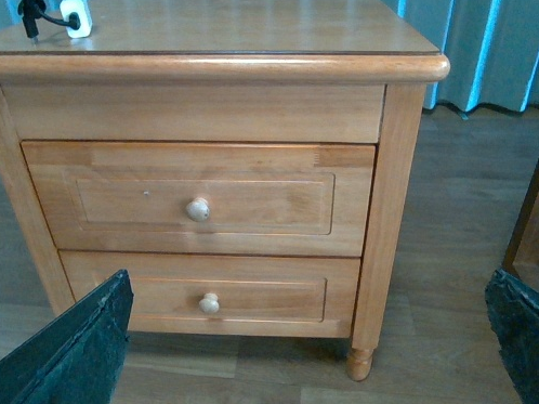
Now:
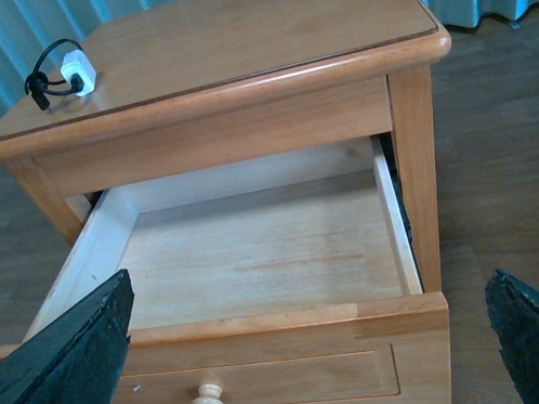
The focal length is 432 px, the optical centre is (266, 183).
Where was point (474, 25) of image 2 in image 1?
[431, 107]
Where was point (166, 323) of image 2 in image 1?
hidden
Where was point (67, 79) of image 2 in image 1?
[65, 15]
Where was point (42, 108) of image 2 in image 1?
[29, 36]
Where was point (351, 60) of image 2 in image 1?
[359, 60]
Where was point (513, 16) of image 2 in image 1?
[464, 108]
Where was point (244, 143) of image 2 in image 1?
[233, 121]
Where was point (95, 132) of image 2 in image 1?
[83, 70]
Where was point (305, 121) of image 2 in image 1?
[299, 113]
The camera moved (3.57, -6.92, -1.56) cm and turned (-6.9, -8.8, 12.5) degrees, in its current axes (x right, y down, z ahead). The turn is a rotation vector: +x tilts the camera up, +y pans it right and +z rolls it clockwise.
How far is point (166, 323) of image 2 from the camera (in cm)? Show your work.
Same point in image 1: hidden, so can't triangulate
Depth ~ 44.8 cm
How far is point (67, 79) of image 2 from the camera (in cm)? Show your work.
Same point in image 1: (65, 15)
Lens distortion: small
Corrected for the turn = (65, 15) rotated by (6.9, 8.8, -12.5) degrees = (97, 6)
Shift in y = 6 - 79 = -73 px
Pixels from centre = 6 - 183 = -177 px
Depth = (focal length * move down - pixels from centre * move ahead) / shift = (432 * (-6.92) - (-177) * (-1.56)) / (-73) = (-2989.44 - 276.12) / (-73) = -3265.56 / (-73) = 44.7 cm
